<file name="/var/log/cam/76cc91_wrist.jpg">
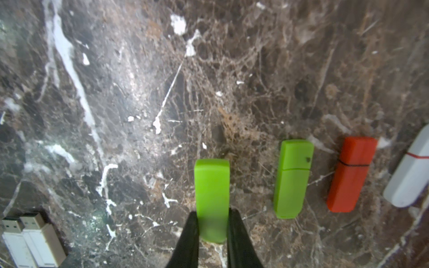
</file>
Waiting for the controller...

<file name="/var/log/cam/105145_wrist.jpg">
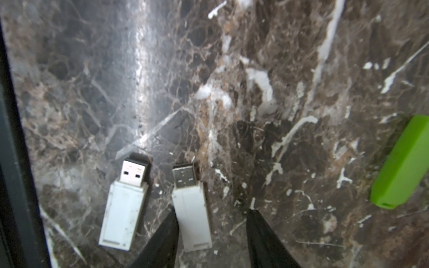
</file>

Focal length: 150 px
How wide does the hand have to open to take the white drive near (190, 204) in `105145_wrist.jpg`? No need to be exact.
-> 2 centimeters
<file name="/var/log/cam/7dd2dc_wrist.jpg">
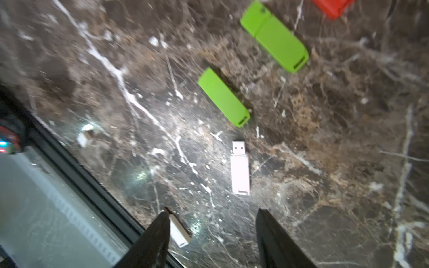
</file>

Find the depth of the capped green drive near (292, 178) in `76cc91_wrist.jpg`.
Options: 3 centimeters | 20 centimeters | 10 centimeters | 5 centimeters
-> 10 centimeters
